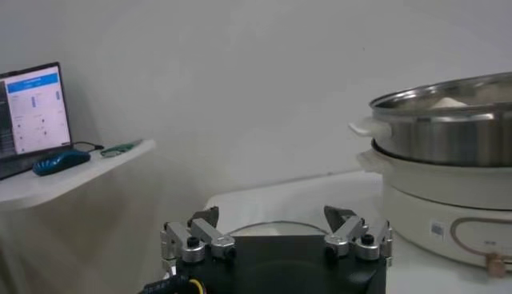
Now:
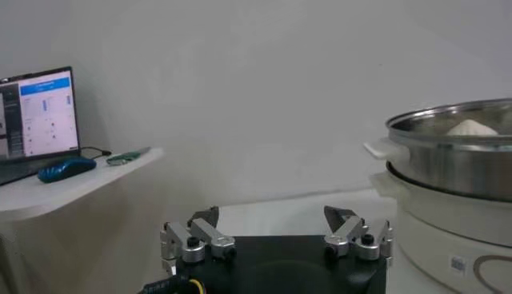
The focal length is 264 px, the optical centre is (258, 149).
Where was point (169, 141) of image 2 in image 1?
[161, 133]
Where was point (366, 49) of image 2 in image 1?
[350, 34]
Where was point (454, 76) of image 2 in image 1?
[434, 58]
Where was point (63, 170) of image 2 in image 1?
[58, 162]
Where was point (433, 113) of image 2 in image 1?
[414, 93]
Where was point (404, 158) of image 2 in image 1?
[386, 134]
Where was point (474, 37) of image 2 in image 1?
[452, 20]
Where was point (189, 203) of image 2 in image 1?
[184, 193]
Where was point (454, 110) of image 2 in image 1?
[432, 90]
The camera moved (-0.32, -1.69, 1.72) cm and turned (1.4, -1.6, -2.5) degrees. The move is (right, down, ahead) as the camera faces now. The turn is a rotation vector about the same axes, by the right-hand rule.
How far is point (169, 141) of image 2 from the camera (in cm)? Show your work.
In image 1: (161, 133)
Lens distortion: small
With the camera's turn undone = (161, 133) rotated by (-1.4, 1.6, 2.5) degrees = (170, 136)
Parallax in y = 136 − 141 = -5 px, too small to triangulate
Depth by eye ≈ 76.1 cm
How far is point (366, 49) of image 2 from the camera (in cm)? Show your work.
In image 1: (350, 34)
Lens distortion: small
With the camera's turn undone = (350, 34) rotated by (-1.4, 1.6, 2.5) degrees = (362, 45)
Parallax in x = 362 − 366 = -4 px, too small to triangulate
Depth by eye ≈ 64.3 cm
